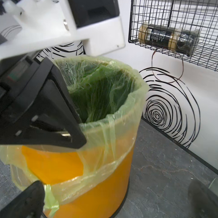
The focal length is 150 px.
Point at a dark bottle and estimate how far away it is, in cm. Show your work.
Position in the image: (167, 35)
Edge pixels: (137, 35), (197, 43)
Apparent span = sqrt((197 - 137)^2 + (43 - 35)^2) = 61 px
Physical span ≈ 11.0 cm
Distance = focal length * physical span / apparent span = 150 * 11.0 / 61 = 27.0 cm
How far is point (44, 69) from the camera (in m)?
0.126
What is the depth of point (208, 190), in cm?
8.2
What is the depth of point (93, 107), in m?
0.363
